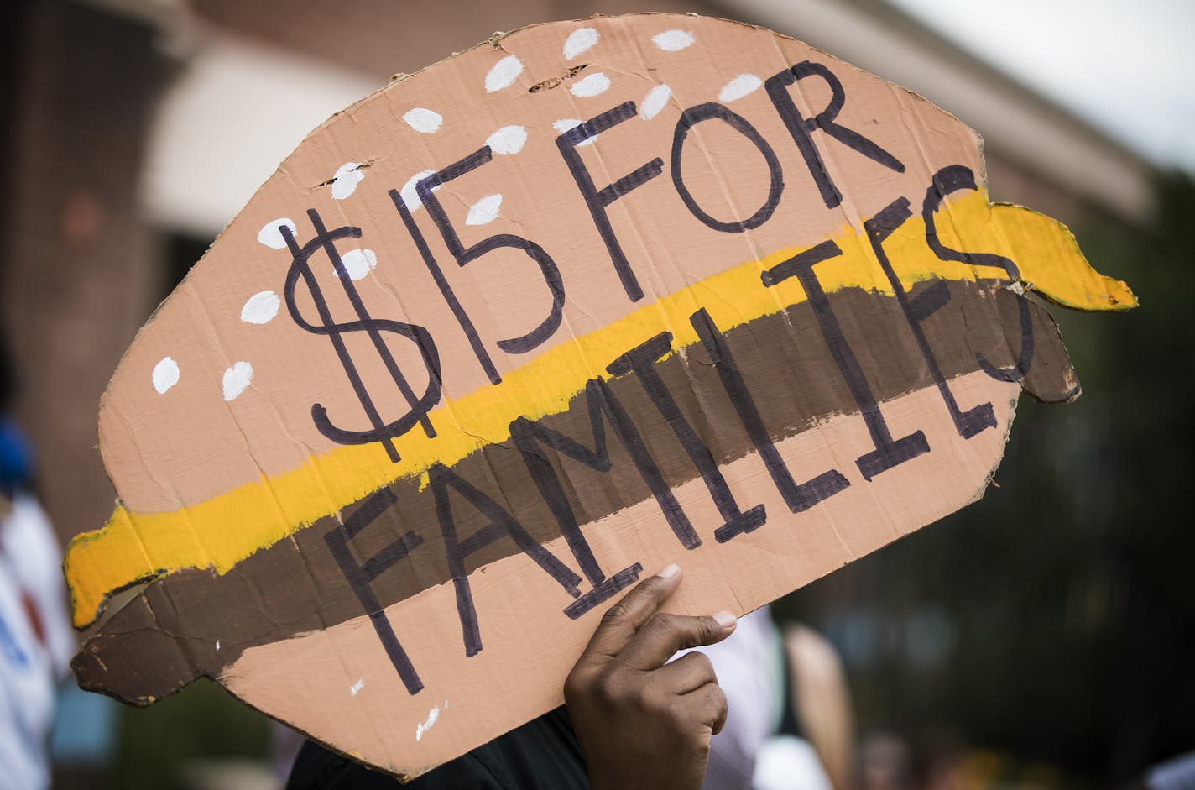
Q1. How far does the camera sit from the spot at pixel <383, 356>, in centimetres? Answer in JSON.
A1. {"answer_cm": 84.4}

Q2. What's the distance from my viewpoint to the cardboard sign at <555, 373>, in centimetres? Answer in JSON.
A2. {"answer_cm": 85.6}

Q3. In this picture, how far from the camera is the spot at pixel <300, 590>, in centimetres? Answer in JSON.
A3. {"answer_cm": 81.7}

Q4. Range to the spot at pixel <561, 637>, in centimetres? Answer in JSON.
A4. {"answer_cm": 83.4}

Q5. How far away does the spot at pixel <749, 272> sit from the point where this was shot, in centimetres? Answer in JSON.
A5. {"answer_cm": 87.9}

